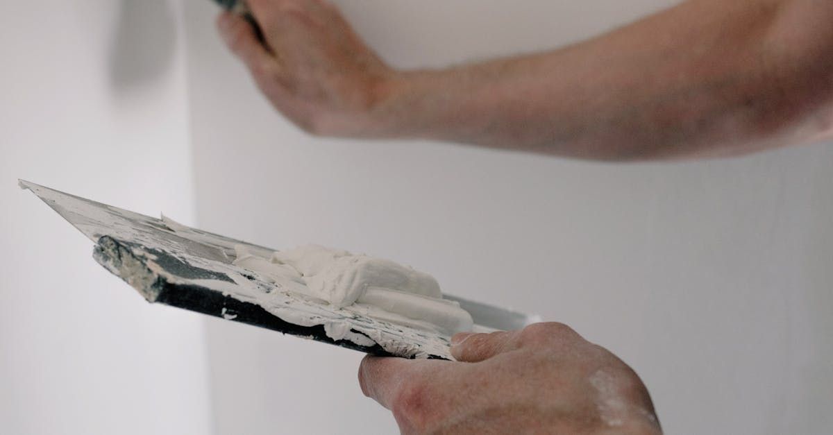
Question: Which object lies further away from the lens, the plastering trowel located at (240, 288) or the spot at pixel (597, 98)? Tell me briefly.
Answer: the spot at pixel (597, 98)

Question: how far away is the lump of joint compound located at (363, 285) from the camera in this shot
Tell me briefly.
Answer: Looks like 68.1cm.

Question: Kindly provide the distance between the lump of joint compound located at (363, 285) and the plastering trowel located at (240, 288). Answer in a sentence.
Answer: I'd say 10.6cm.

